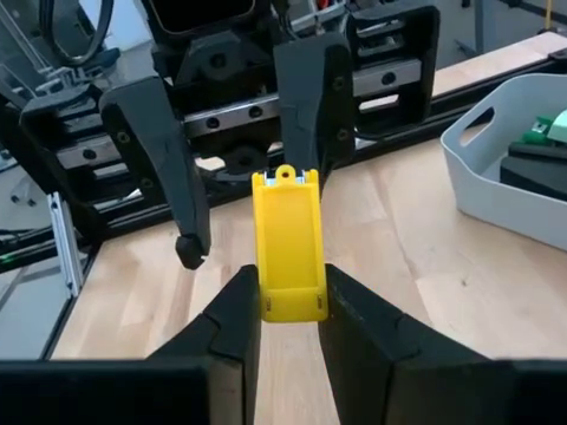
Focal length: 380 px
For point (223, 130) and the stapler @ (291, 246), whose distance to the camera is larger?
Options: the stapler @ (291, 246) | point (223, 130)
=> point (223, 130)
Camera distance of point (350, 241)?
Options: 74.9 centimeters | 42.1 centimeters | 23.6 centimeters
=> 42.1 centimeters
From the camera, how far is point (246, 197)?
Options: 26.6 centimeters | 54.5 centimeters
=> 54.5 centimeters
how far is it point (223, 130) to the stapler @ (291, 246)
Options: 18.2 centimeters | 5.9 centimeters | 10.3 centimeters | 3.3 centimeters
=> 10.3 centimeters
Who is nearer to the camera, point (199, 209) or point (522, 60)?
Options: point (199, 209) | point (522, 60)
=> point (199, 209)
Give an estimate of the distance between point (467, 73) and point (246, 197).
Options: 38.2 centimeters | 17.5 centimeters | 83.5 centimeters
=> 38.2 centimeters
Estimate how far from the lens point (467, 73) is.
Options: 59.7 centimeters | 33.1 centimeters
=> 59.7 centimeters
